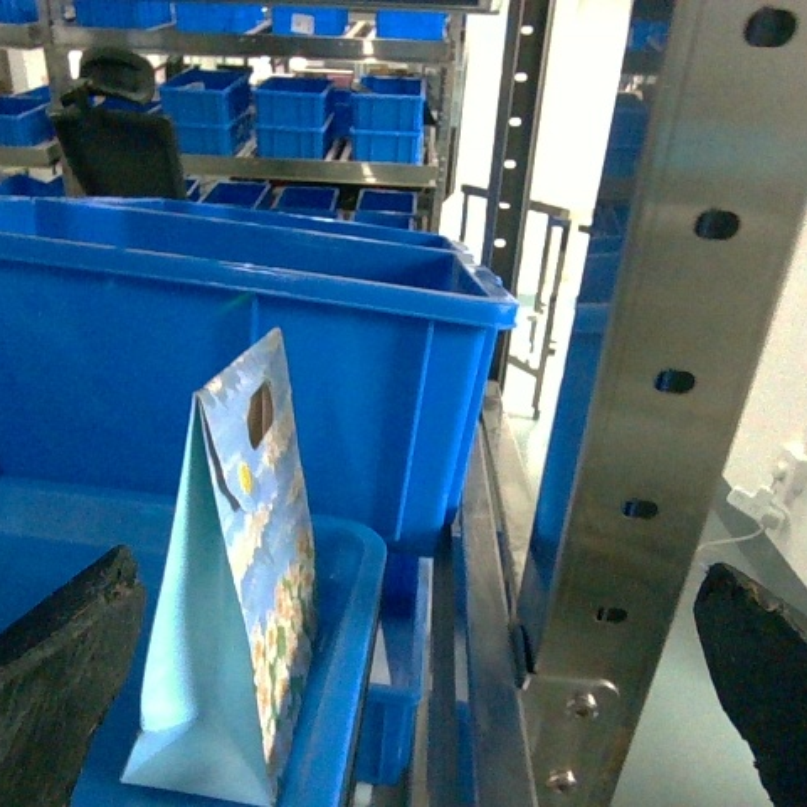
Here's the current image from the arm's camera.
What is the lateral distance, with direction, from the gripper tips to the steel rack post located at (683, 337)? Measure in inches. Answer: Right by 3.6 in
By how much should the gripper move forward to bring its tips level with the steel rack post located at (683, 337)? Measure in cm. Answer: 12.0 cm
